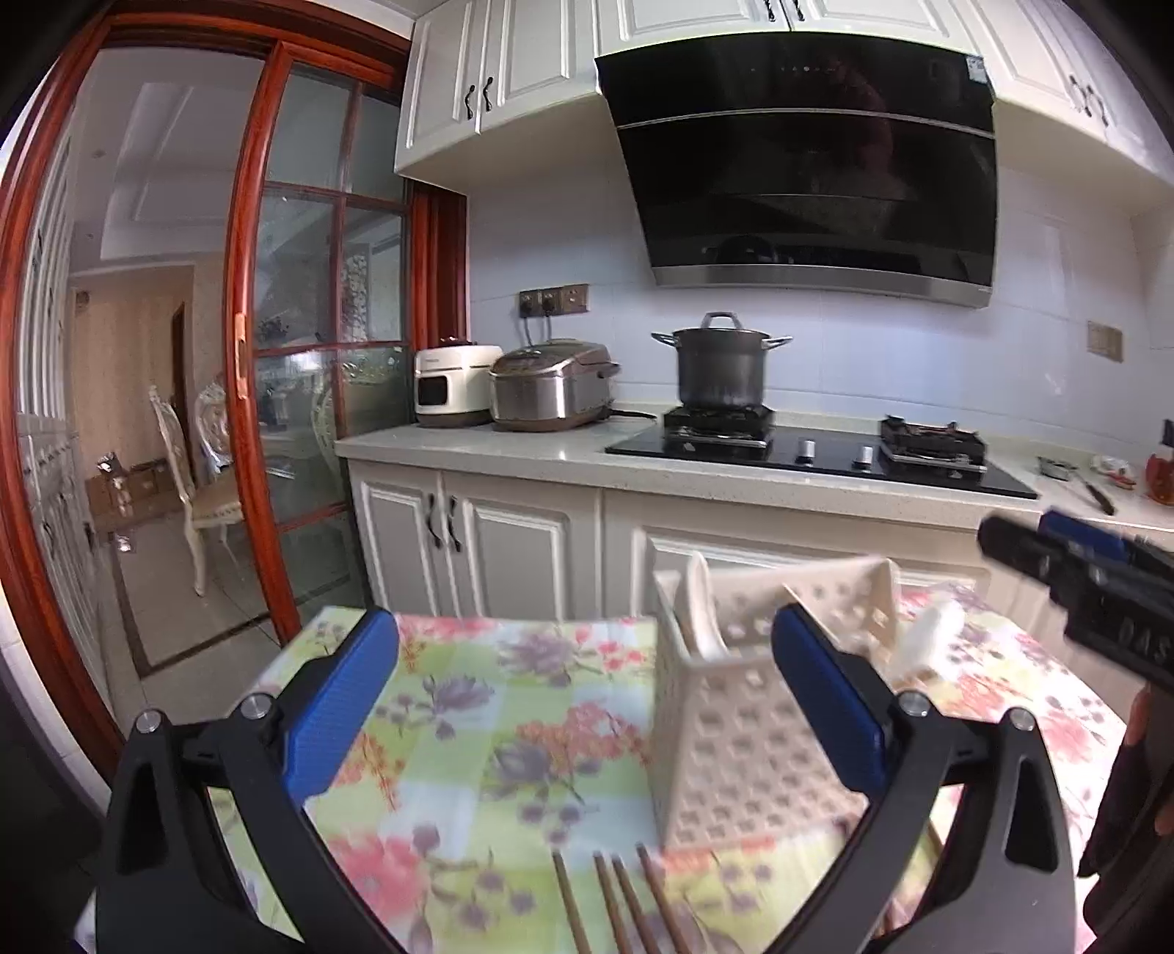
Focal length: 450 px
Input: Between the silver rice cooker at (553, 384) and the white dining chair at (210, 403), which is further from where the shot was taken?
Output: white dining chair
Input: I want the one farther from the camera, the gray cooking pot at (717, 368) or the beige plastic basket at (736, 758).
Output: gray cooking pot
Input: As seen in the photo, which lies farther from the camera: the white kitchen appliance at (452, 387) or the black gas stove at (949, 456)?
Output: white kitchen appliance
